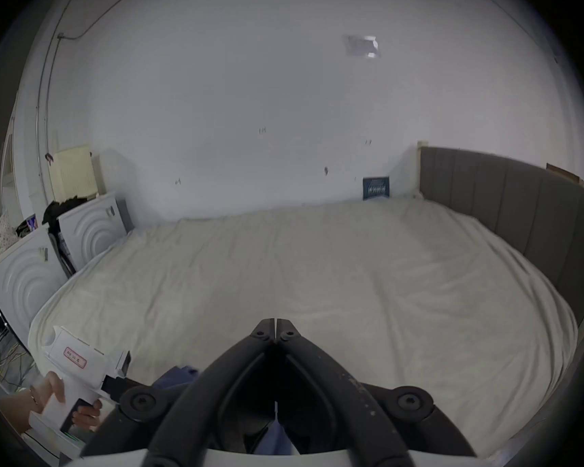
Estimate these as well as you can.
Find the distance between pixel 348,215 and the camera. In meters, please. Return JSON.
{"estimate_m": 0.833}
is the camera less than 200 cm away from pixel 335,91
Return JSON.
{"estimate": true}
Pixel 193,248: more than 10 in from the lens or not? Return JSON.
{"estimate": true}
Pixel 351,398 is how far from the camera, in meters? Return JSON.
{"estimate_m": 0.044}
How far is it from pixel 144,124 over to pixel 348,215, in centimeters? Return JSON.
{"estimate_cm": 148.6}
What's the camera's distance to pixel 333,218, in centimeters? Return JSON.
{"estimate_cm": 82.6}
